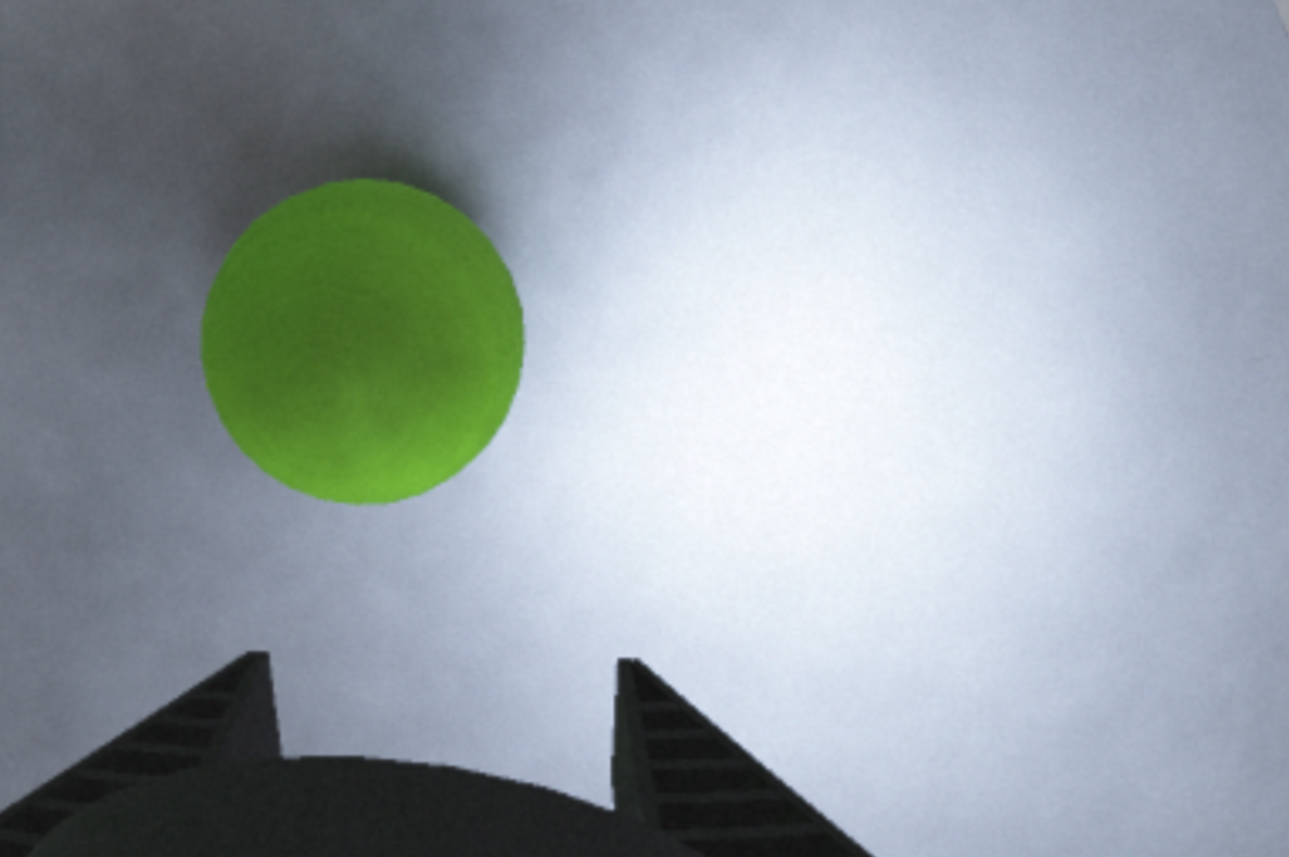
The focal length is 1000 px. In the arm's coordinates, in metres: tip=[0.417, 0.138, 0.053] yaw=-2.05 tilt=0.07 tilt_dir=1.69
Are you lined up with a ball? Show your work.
Ball: pixel (362, 342)
Where the gripper would land: (509, 434)
Offset right in the image: about -0.017 m
Offset up in the image: about 0.034 m
Image right, in the arm's axes = (cos(yaw), sin(yaw)) = (cos(-2.05), sin(-2.05)) = (-0.461, -0.887)
Image up, in the arm's axes = (-sin(yaw), cos(yaw)) = (0.887, -0.461)
Move = offset right * image right + offset up * image up = -0.017 * (-0.461, -0.887) + 0.034 * (0.887, -0.461) = (0.038, -0.001) m
Target = tip + move = (0.417, 0.138) + (0.038, -0.001) = (0.455, 0.137) m
Length of the move = sqrt(0.038^2 + (-0.001)^2) = 0.038 m
Lined up (within 0.02 m)? 0.038 >= 0.02, so no
